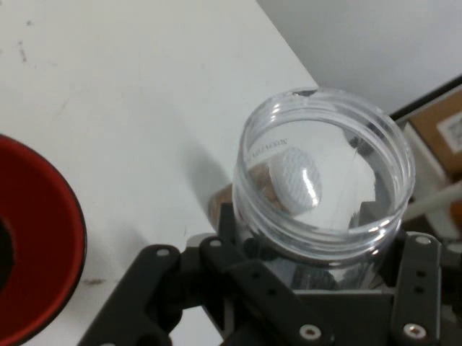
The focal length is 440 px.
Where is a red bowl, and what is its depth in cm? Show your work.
Pixel: (40, 212)
Edge pixels: (42, 158), (42, 328)
Size in the image = 328 - 158 = 170 px
Real size ~ 12.3 cm
Distance from the camera = focal length * real size / size in the image = 440 * 12.3 / 170 = 31.8 cm
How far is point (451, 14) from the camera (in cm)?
95.8
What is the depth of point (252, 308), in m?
0.105
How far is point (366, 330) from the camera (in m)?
0.104
